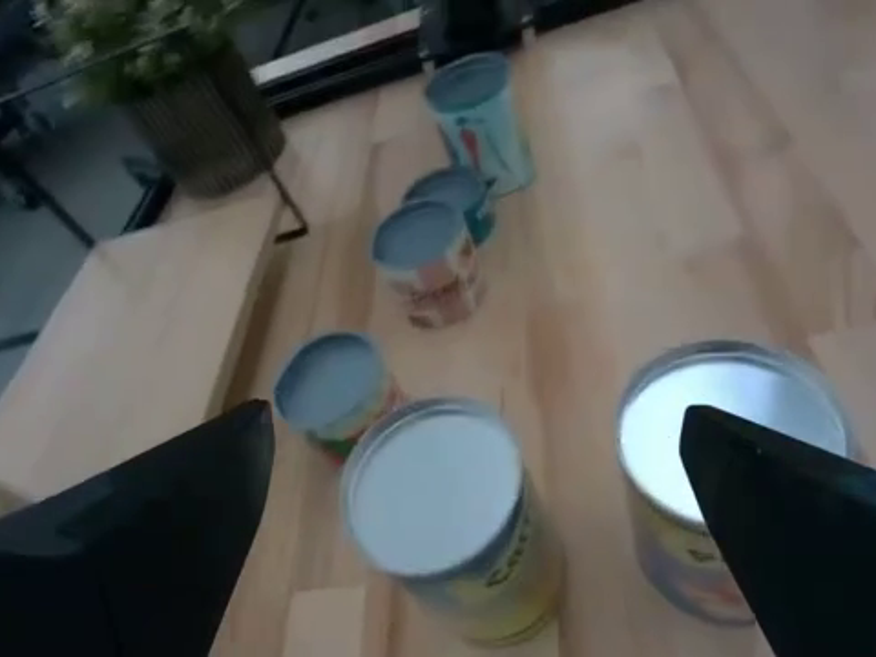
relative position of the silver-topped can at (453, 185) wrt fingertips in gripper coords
0.0 inches to the left, 0.4 inches up, 13.6 inches forward

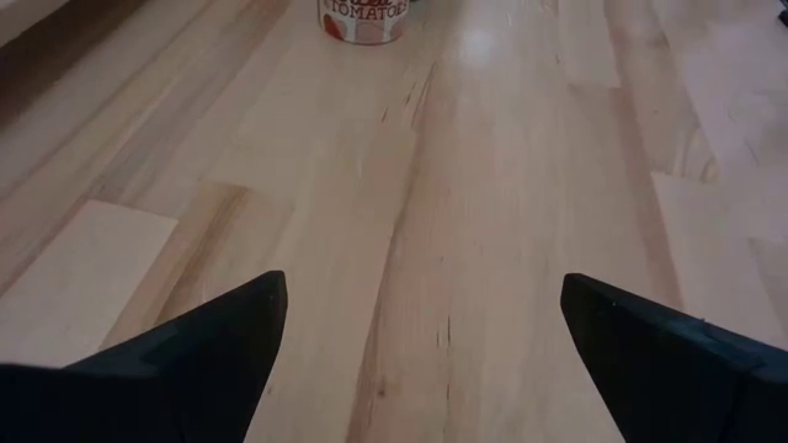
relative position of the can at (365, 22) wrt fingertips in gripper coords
1.2 inches to the left, 3.6 inches up, 7.6 inches forward

